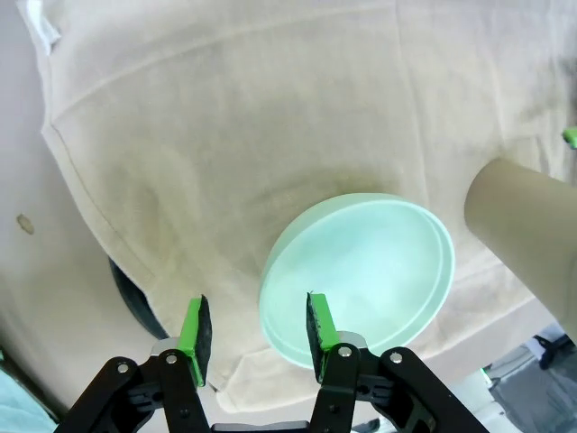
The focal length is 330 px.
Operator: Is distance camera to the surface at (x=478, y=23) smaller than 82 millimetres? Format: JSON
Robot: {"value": false}
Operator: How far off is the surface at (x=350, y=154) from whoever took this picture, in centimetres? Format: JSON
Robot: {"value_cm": 18.8}
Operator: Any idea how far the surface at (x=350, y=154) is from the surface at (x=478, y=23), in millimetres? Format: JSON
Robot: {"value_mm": 133}
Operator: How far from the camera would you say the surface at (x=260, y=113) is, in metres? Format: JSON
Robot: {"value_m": 0.169}
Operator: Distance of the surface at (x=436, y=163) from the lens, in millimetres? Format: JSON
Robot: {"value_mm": 199}
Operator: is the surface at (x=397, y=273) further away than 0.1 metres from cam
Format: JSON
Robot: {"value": true}
